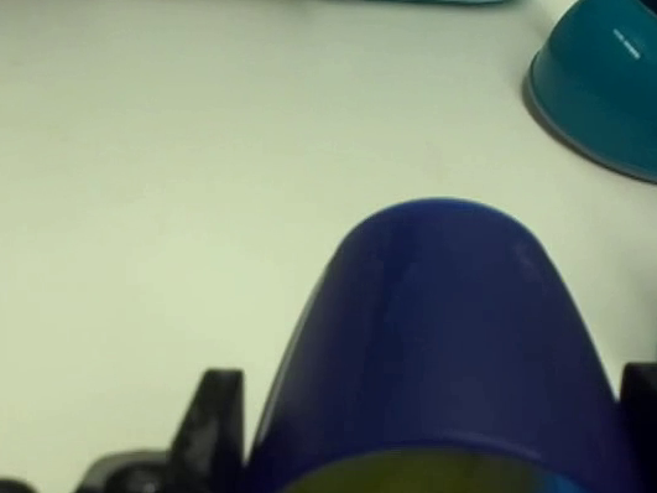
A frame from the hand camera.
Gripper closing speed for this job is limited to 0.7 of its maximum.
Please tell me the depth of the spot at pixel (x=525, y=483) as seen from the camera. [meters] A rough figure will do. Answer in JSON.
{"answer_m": 0.13}
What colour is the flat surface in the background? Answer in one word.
White
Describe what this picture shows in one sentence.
A dark blue cup is between the dark fingers of a gripper above a white surface, with a shiny teal object partly in view at the upper right.
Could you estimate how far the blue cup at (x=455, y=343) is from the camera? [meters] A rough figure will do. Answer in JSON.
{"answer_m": 0.15}
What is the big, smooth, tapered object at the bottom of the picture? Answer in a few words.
A cup
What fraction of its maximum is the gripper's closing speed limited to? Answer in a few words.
0.7 of its maximum
